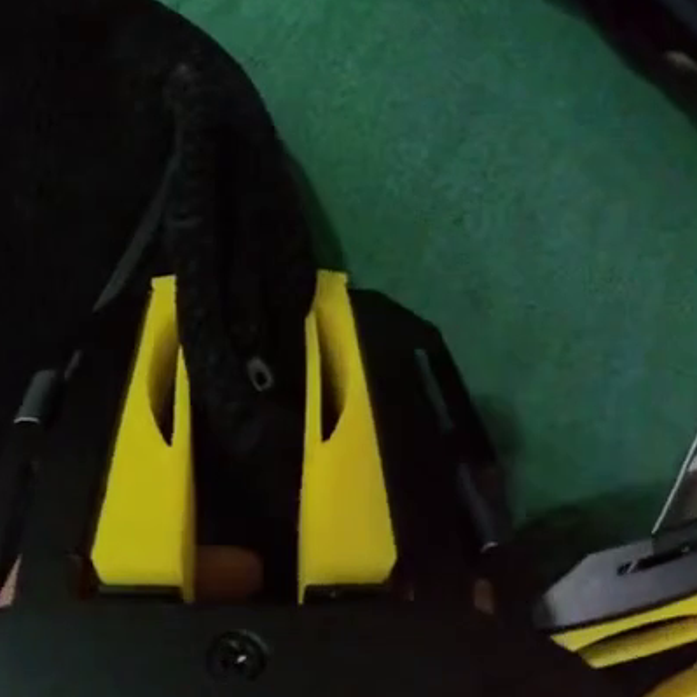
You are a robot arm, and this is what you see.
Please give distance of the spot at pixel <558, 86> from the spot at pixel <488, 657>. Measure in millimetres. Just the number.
266
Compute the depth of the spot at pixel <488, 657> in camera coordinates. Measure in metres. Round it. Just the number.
0.05
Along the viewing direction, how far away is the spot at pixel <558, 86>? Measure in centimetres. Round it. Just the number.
23
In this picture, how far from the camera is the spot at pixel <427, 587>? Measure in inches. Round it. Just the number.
3
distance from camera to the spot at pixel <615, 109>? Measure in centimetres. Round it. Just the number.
24
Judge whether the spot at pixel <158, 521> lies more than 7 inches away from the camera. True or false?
False
